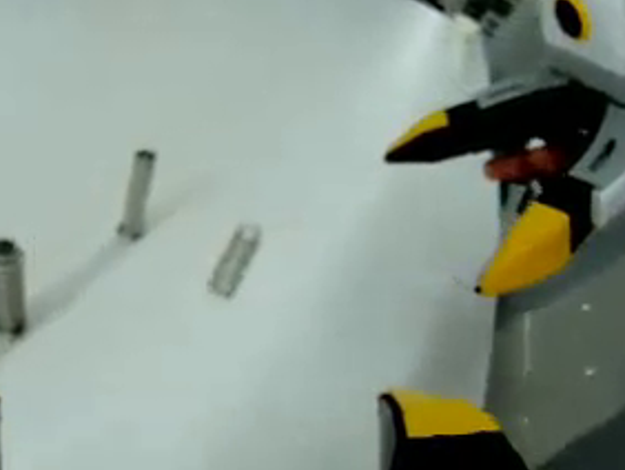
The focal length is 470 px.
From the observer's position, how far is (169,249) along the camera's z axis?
0.265 m

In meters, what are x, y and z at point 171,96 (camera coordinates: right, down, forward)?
(-0.123, -0.124, 0.392)

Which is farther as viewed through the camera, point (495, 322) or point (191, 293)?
point (495, 322)

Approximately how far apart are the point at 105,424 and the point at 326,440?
10.5 centimetres

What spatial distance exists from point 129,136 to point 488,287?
270mm

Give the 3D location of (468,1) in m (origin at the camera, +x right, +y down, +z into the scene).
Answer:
(2.051, -2.667, 4.992)

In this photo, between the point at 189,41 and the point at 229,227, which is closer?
the point at 229,227

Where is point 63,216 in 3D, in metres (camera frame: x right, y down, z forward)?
(-0.145, -0.009, 0.248)

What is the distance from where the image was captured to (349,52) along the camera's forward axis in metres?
0.686

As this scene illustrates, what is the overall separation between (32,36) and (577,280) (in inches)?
21.65

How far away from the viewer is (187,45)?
490 mm

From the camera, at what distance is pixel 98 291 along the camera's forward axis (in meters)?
0.224

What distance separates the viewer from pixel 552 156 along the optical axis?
0.843 ft

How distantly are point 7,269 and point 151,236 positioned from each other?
116mm

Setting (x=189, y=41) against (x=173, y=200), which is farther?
(x=189, y=41)

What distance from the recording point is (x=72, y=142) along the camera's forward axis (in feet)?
0.970

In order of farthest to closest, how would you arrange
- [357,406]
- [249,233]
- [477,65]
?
[477,65], [249,233], [357,406]

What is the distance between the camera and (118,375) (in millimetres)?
197

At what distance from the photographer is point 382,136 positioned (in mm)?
493

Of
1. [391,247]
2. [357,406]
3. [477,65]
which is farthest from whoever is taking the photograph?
[477,65]

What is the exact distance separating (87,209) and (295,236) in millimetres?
138

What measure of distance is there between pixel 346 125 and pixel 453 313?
0.237 m

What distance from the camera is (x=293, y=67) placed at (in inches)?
21.69
